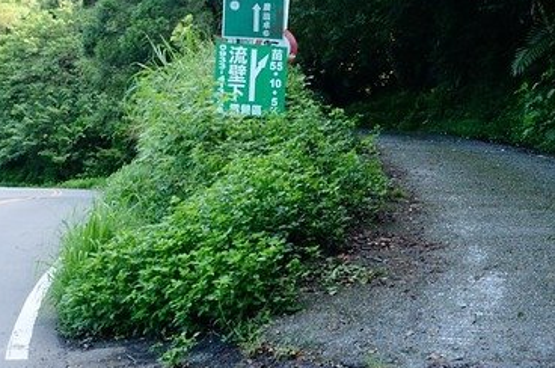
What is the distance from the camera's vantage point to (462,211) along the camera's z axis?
9871 mm

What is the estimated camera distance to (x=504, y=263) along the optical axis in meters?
7.54

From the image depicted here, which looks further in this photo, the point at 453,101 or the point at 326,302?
the point at 453,101

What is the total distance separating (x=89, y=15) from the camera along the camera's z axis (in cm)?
2988

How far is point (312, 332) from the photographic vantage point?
6.15 m

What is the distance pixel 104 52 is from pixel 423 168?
17.3 m

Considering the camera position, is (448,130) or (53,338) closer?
(53,338)

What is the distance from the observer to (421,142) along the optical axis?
18332mm

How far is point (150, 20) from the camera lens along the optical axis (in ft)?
84.2

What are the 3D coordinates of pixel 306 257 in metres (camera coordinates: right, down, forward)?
(0.25, 0.64, 7.65)

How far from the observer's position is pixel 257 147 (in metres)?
9.45

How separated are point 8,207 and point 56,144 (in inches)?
816

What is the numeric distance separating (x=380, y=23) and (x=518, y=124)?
6985 millimetres

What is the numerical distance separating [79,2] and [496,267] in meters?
30.4

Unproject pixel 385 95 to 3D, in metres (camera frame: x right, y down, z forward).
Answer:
(3.56, -2.93, 28.53)

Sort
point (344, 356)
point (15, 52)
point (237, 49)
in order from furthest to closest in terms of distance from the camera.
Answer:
point (15, 52), point (237, 49), point (344, 356)

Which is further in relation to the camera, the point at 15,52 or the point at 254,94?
the point at 15,52

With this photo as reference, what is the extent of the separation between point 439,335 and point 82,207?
500 inches

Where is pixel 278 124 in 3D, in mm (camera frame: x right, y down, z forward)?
(6, -702, 10098)

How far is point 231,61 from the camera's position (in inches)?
368

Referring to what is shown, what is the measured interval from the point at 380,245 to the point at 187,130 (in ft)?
10.1

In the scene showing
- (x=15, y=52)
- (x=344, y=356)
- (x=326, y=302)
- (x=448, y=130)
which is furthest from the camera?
(x=15, y=52)

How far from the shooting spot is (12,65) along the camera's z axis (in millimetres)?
40470
